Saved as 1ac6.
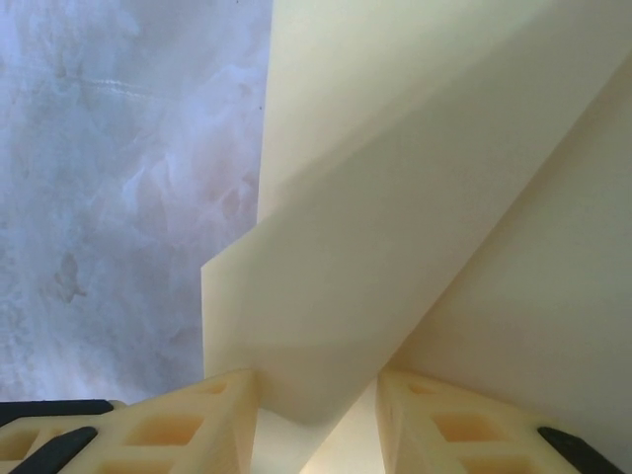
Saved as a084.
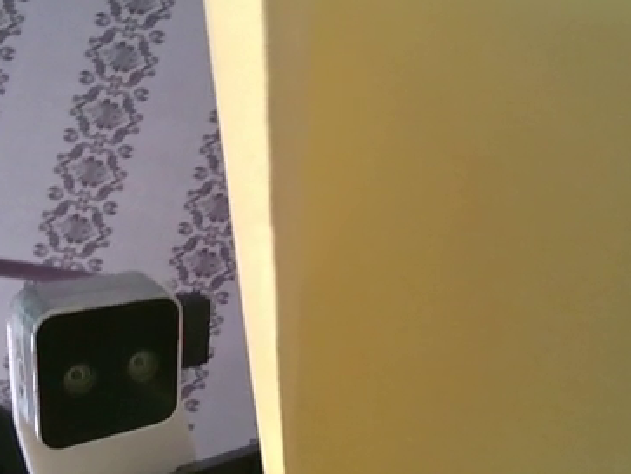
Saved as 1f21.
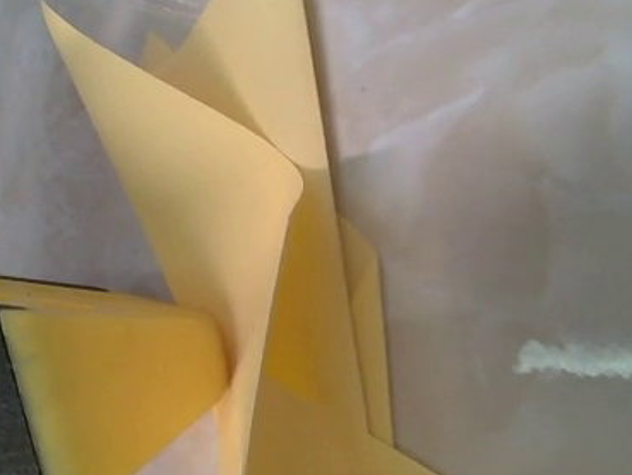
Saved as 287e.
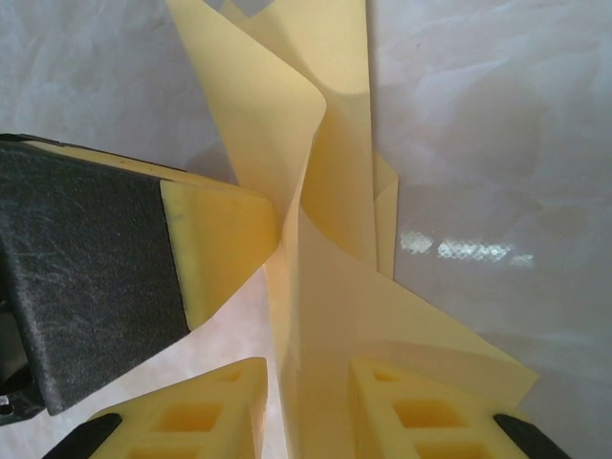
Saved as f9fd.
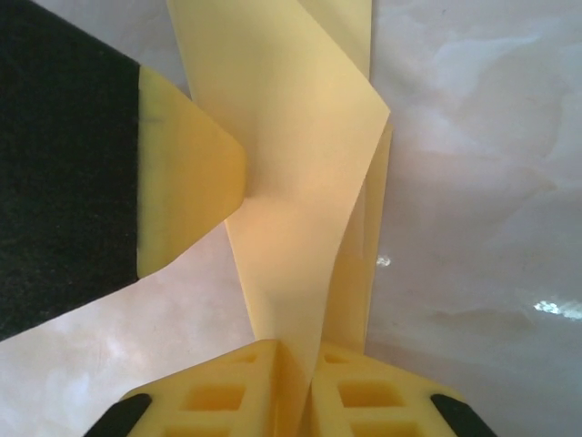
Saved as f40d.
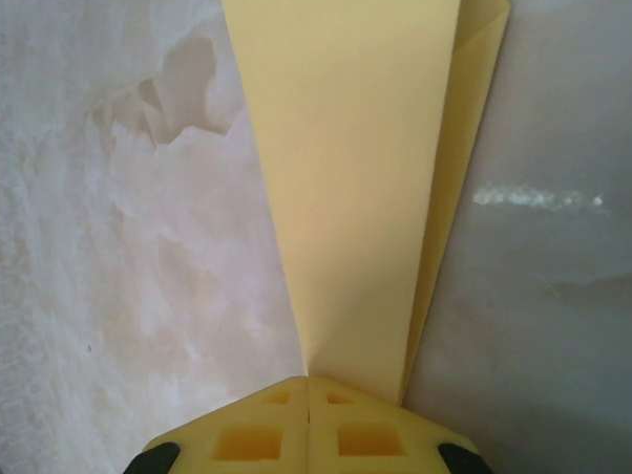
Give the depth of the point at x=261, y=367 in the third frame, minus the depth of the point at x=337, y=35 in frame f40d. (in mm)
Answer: 38mm
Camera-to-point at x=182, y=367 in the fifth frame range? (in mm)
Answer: 108mm
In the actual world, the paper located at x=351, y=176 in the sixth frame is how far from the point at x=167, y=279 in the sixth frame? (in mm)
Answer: 79mm
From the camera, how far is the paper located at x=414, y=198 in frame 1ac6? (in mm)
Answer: 77mm
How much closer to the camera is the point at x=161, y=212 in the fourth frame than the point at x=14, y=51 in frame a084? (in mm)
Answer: 538mm
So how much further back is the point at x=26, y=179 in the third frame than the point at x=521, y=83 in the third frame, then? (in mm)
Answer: 143mm
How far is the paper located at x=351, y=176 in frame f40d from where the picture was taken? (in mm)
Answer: 76mm
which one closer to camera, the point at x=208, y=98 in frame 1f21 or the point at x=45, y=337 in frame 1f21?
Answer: the point at x=45, y=337 in frame 1f21
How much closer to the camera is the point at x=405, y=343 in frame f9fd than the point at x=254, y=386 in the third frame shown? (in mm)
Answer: 26mm
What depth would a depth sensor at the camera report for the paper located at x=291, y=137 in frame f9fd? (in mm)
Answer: 101mm
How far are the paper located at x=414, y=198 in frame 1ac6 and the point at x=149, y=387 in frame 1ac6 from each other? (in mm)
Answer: 150mm
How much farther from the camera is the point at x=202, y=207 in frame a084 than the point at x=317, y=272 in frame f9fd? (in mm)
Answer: 573mm
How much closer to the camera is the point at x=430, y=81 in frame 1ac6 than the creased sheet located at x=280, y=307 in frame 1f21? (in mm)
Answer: 40mm
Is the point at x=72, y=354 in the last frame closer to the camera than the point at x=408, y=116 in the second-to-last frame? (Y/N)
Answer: N
